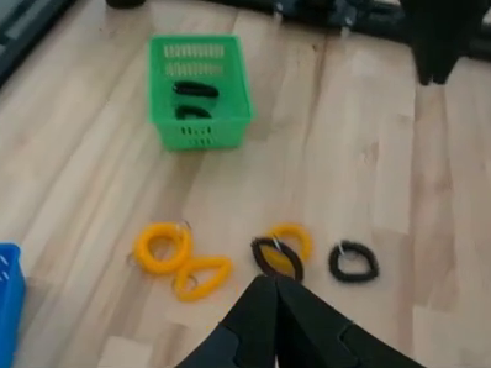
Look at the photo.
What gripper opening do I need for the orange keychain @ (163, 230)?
about 56 mm

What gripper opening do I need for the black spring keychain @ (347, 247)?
about 51 mm

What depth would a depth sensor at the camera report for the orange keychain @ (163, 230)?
about 402 mm

